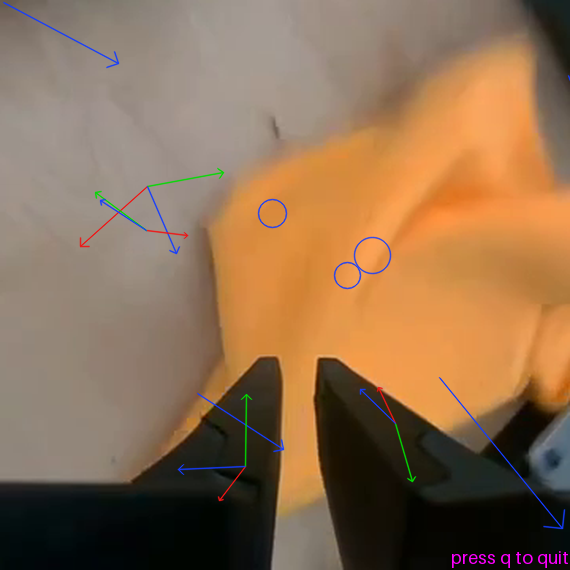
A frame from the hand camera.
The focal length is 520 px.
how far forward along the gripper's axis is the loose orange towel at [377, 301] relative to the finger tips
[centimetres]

8.6 centimeters

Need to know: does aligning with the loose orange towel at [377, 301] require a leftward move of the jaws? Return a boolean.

false

